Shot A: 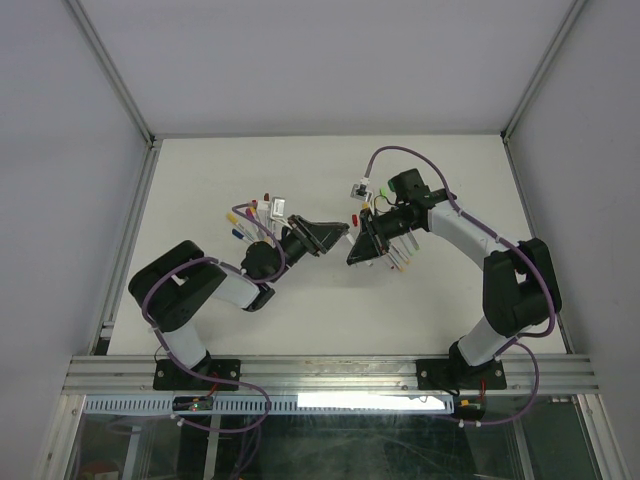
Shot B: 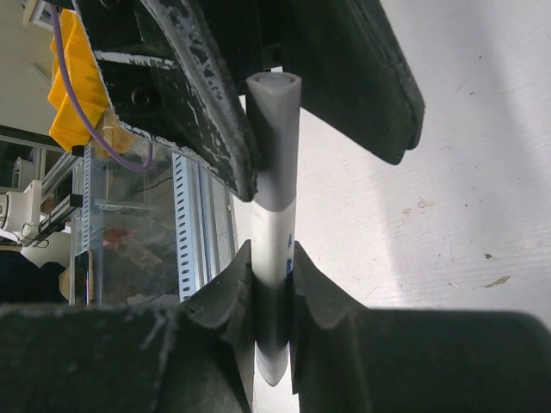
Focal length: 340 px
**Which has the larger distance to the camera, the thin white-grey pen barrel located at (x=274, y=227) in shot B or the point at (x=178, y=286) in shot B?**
Probably the point at (x=178, y=286) in shot B.

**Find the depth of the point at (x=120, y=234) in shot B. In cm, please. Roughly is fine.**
61 centimetres from the camera.

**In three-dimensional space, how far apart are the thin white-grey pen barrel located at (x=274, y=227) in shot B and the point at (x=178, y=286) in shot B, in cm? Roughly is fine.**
I'd say 40 centimetres.

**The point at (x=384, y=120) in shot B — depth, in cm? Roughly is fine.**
That's 8 centimetres.

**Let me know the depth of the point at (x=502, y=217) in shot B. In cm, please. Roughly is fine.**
Depth: 21 centimetres.

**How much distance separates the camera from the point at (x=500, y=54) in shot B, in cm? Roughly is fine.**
The depth is 22 centimetres.

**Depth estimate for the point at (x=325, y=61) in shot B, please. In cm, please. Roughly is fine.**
Estimated at 10 centimetres.

